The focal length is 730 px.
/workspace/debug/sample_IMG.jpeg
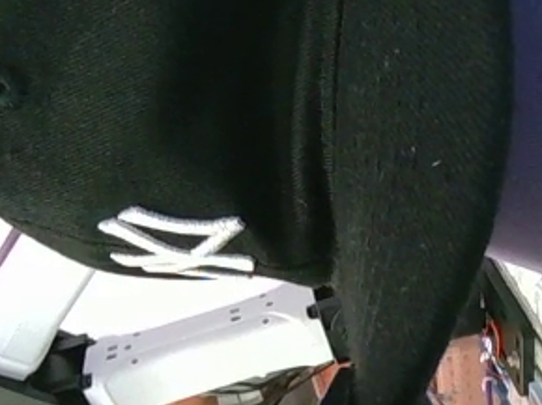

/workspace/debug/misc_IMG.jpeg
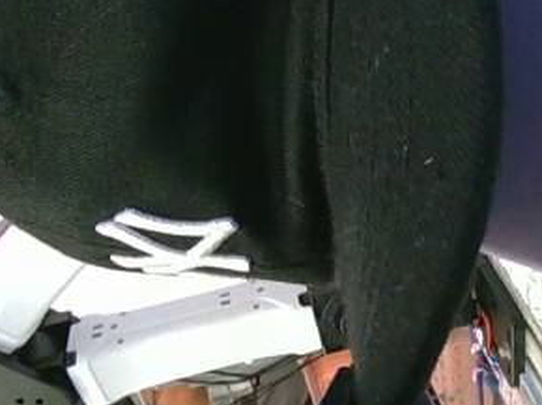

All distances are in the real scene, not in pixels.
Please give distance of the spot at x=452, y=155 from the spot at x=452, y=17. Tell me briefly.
About 19 mm, straight-line.
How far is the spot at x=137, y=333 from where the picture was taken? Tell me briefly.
594 mm, roughly.
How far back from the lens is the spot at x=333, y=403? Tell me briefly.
Somewhere near 111 mm.
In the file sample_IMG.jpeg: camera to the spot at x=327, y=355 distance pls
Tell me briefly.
596 mm from the camera.
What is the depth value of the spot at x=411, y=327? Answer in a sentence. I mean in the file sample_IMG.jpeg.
I'd say 98 mm.
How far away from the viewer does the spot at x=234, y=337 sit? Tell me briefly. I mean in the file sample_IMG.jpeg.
Around 587 mm.
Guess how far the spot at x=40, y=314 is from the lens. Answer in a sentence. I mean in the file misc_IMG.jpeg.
That's 565 mm.
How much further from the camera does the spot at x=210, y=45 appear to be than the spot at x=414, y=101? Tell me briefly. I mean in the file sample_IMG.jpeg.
By about 40 mm.
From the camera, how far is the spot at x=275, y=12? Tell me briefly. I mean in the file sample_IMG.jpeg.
Close to 133 mm.
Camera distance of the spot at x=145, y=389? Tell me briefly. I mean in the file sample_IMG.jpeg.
601 mm from the camera.
